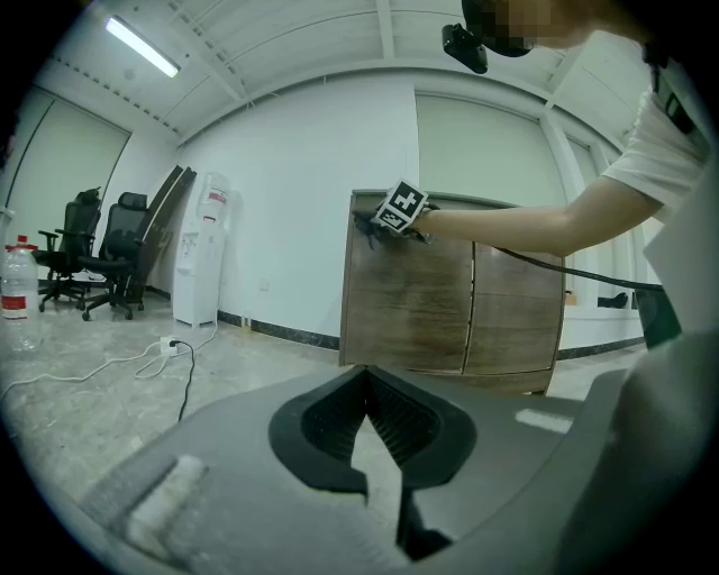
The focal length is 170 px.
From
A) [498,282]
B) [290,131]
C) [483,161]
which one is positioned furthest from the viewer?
[290,131]

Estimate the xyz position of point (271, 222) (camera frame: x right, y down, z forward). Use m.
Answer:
(-0.667, -0.456, 1.155)

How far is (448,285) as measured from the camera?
442 millimetres

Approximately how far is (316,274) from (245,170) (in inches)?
51.17

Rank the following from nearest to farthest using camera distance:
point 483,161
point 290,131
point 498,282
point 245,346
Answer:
point 498,282
point 245,346
point 483,161
point 290,131

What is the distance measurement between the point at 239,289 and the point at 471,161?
215.7cm

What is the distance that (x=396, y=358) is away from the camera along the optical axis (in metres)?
0.460

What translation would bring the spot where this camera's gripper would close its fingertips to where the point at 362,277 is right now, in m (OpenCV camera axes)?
(0.000, -0.068, 0.372)

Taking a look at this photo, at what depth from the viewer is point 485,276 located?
42.1 cm

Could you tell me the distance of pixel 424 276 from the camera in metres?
0.454

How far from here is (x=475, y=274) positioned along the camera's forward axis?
427 mm

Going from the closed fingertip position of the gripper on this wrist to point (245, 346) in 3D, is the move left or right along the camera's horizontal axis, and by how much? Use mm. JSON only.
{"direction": "left", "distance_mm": 707}

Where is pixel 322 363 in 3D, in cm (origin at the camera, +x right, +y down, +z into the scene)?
(-19.7, 43.3, 84.9)

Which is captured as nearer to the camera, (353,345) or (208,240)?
(353,345)

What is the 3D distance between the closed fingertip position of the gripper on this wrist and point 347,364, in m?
0.421

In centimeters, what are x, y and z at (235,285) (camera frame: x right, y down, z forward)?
(-102.1, 2.3, 121.0)

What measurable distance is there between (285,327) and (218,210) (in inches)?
44.74

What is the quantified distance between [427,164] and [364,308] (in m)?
1.319

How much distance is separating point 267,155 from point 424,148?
4.474 ft

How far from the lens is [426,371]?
44.4 cm

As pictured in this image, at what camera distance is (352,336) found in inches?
18.99

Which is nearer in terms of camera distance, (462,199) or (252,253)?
(462,199)

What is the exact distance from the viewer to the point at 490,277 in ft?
1.371

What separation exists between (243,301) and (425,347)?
4.406 feet

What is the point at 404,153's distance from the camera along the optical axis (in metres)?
1.005

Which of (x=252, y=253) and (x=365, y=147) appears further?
(x=252, y=253)

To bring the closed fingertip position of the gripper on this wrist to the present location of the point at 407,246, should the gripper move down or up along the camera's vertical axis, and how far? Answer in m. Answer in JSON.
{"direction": "up", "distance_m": 0.157}
